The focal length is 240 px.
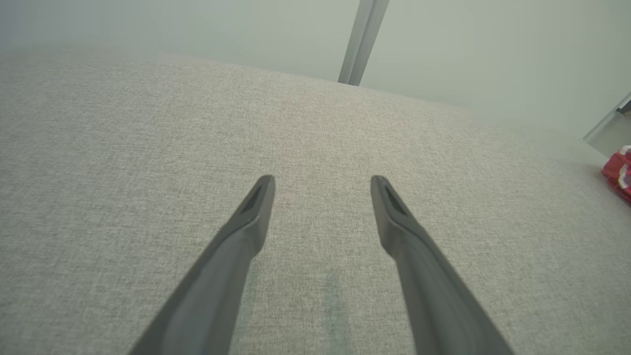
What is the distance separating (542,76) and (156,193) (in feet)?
3.403

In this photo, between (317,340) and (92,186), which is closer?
(317,340)

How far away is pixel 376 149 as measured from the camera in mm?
243

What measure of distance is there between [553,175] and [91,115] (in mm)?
507

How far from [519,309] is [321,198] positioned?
0.153m

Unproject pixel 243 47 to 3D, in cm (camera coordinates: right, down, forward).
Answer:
(-18.6, -30.8, 60.8)

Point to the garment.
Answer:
(618, 172)

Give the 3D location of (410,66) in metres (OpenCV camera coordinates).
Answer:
(0.269, -0.291, 0.685)

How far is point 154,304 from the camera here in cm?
11.4

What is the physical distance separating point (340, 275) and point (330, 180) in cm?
7.6

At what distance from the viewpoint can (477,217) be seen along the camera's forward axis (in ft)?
0.669

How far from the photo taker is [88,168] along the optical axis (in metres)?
0.157

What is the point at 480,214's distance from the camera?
0.681ft

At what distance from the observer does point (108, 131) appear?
0.608 feet

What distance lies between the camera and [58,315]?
102 mm

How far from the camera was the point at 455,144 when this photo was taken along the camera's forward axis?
0.949 feet

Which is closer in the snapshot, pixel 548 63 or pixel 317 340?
pixel 317 340
